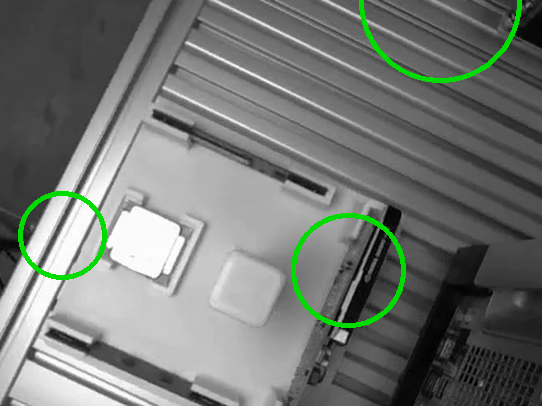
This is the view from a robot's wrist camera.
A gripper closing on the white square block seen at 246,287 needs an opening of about 2.8 cm.
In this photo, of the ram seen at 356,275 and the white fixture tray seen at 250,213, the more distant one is the white fixture tray.
